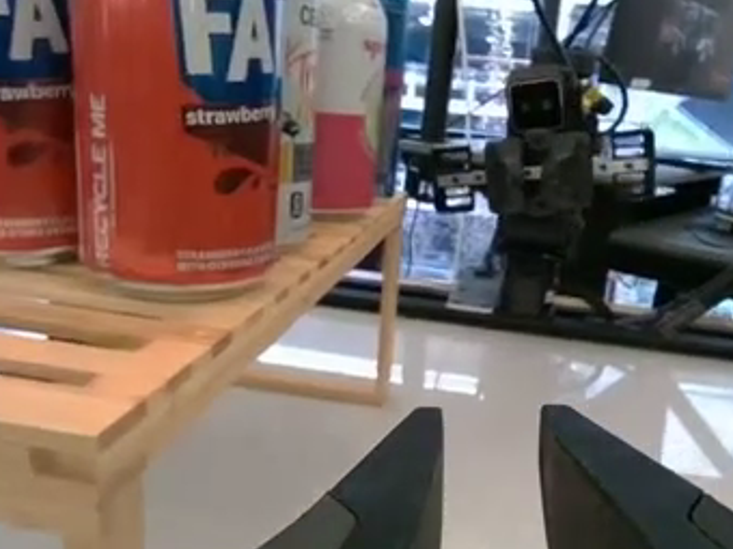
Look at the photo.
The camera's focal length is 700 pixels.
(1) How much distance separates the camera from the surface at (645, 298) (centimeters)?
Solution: Around 99.0 centimeters.
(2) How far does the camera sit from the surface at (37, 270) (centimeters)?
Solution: Looks like 25.9 centimeters.
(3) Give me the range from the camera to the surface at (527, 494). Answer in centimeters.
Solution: Roughly 43.5 centimeters.
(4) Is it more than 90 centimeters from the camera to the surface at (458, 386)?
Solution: no
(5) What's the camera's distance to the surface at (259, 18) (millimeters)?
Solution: About 218 millimeters from the camera.
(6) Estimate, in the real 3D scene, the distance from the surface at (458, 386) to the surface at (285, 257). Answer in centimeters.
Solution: ~32.4 centimeters
